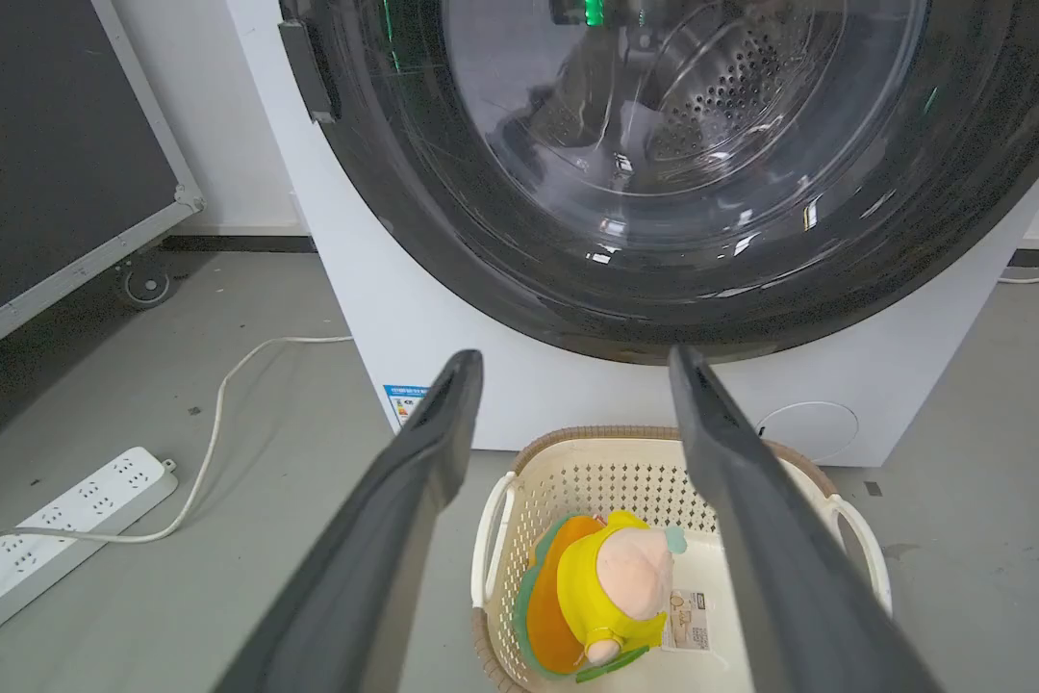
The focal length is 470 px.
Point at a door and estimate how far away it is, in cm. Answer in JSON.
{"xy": [515, 250], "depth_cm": 37.7}
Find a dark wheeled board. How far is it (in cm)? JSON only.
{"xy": [63, 145], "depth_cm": 72.3}
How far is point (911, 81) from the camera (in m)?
0.299
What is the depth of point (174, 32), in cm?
81.2
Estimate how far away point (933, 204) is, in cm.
30.8
